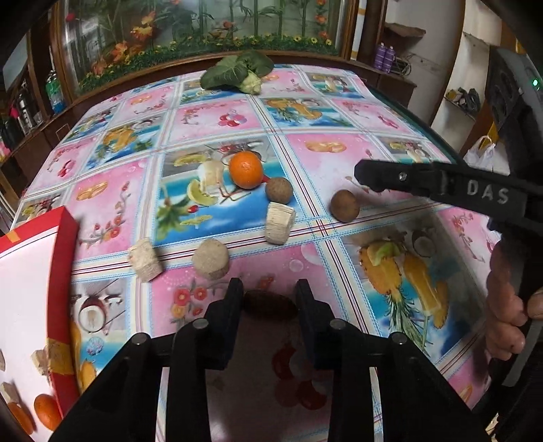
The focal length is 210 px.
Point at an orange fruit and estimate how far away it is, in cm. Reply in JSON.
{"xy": [246, 169], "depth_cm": 16.1}
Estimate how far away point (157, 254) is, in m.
0.141
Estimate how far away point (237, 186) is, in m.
0.184
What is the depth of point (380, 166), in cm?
11.6
